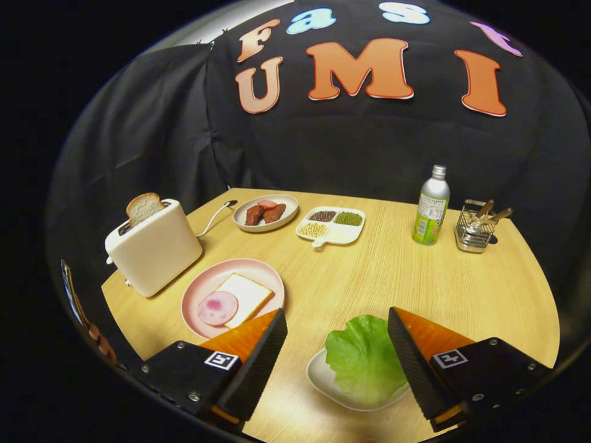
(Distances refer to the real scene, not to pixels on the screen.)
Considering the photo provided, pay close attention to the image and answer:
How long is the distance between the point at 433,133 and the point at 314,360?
735 mm

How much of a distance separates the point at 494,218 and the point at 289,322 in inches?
18.88

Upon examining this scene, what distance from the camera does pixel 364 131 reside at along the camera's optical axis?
0.611 m

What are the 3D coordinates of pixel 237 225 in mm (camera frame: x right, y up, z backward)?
(-169, -12, -575)

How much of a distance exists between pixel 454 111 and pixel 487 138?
0.151 meters

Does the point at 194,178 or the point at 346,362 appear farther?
the point at 194,178

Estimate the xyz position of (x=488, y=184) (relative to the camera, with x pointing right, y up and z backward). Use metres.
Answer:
(0.636, 0.159, -0.440)

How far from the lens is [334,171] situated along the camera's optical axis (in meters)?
0.779

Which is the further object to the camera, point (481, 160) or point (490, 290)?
point (481, 160)

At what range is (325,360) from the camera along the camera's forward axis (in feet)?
0.705

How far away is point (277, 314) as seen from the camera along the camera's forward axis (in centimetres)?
13.2

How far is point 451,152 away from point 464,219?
0.990 feet

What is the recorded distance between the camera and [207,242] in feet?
1.855

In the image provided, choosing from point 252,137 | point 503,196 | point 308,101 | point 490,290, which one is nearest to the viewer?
point 490,290

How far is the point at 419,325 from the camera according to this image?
0.091 meters

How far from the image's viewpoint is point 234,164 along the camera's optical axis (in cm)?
119.1

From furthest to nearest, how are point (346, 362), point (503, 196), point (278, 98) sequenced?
point (278, 98)
point (503, 196)
point (346, 362)

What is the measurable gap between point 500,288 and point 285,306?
423 mm

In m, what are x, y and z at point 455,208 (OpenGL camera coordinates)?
(0.562, 0.063, -0.554)

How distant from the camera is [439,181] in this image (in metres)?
0.311

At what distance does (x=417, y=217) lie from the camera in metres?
0.377

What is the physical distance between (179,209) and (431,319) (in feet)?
1.813

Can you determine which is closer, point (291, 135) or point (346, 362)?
point (346, 362)
